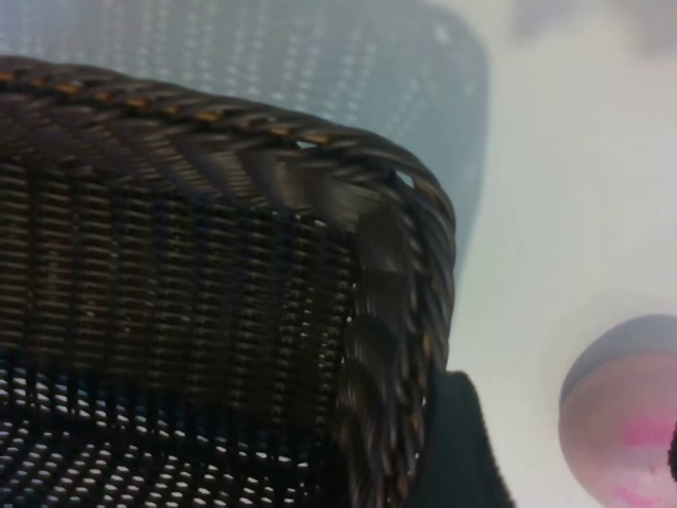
How far away from the viewer does the peach at (619, 418) sit?
Answer: 20.5 centimetres
Depth estimate for the spot at pixel (272, 77), please.
Answer: 21.2 centimetres
Depth difference? the spot at pixel (159, 44) vs. the spot at pixel (444, 297).
Answer: 6.3 centimetres
What's the z-distance of the spot at pixel (141, 122) from the camera?
Answer: 15.6 centimetres
What's the depth to the spot at pixel (140, 22)?
Answer: 21.9 centimetres
What is the depth value of the spot at pixel (88, 421)?
Answer: 24.1 centimetres
What's the distance to the spot at pixel (319, 404) from the camera position?
Answer: 22.1 centimetres
